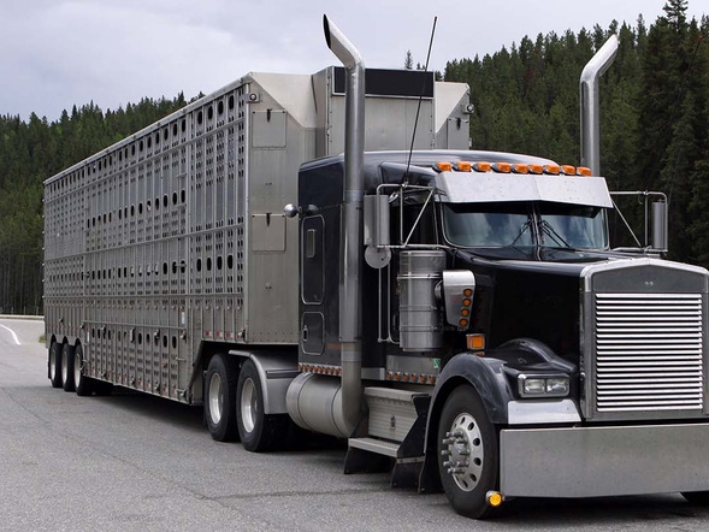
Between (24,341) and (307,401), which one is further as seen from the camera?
(24,341)

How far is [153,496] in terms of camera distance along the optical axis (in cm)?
1010

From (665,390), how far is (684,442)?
1.31 ft

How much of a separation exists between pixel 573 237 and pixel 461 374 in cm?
204

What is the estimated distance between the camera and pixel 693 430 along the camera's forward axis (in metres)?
8.80

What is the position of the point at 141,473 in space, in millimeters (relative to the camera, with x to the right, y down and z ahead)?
(-2057, 2005, 11587)

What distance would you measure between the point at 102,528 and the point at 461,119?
7.34 meters

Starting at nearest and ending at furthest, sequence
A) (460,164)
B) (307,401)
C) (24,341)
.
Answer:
1. (460,164)
2. (307,401)
3. (24,341)

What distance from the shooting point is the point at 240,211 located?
13.9m

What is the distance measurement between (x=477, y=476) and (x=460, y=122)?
20.3ft

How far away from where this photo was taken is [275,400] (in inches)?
517

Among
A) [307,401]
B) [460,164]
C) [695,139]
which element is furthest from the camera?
[695,139]

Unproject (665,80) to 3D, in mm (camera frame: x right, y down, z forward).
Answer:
(18362, -10996, 71065)

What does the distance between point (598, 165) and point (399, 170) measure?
2.36 m

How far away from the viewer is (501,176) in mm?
10380

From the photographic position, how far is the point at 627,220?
37.4 ft

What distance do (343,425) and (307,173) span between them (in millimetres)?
2803

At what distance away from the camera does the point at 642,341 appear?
8.84 metres

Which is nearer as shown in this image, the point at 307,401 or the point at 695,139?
the point at 307,401

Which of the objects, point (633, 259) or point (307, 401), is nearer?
point (633, 259)

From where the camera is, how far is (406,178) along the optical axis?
10705 mm

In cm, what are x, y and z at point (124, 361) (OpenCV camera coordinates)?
(-361, 150, 1886)

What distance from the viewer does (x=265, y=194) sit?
538 inches
